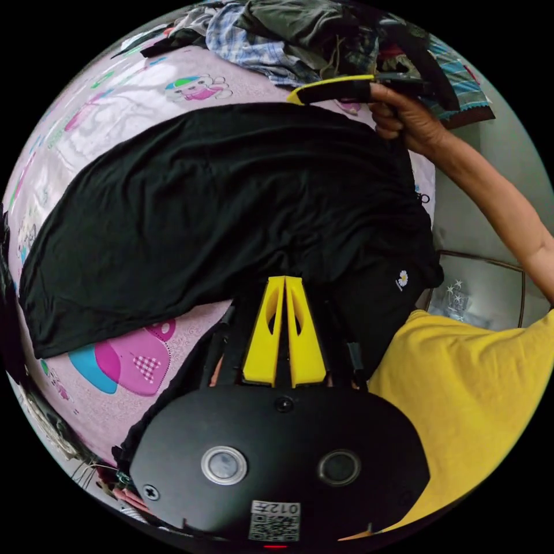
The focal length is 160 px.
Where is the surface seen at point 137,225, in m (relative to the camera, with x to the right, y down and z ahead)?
(-0.199, -0.079, 0.167)

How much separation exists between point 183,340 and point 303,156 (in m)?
0.355

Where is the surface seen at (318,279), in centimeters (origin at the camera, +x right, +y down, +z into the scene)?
(6.3, -0.4, 25.2)

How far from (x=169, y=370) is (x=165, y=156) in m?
0.336

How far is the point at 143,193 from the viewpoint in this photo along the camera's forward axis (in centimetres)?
16.3

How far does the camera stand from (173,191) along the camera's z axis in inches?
6.99

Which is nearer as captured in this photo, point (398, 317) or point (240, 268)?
point (240, 268)

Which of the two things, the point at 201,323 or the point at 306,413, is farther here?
the point at 201,323

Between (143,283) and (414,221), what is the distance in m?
0.602

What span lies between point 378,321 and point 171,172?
0.467 metres

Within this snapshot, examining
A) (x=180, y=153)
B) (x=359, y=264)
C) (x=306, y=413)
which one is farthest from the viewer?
(x=359, y=264)

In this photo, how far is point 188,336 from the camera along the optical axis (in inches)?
8.44

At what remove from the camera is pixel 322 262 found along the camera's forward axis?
25.2cm

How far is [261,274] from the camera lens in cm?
22.9

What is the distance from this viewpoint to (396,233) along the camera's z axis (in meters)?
0.311

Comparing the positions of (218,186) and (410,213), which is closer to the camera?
(218,186)

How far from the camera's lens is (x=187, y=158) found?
0.175 meters

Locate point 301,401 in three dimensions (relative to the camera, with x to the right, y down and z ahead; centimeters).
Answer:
(0.8, 4.1, 4.7)

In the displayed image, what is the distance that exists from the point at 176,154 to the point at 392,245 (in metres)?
0.435

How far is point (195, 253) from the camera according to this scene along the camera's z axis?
19.7 centimetres

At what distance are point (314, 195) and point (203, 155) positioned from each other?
18.5 cm

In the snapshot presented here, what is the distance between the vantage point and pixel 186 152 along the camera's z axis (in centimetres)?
17.1

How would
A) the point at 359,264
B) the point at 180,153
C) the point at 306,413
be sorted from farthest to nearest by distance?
the point at 359,264, the point at 180,153, the point at 306,413
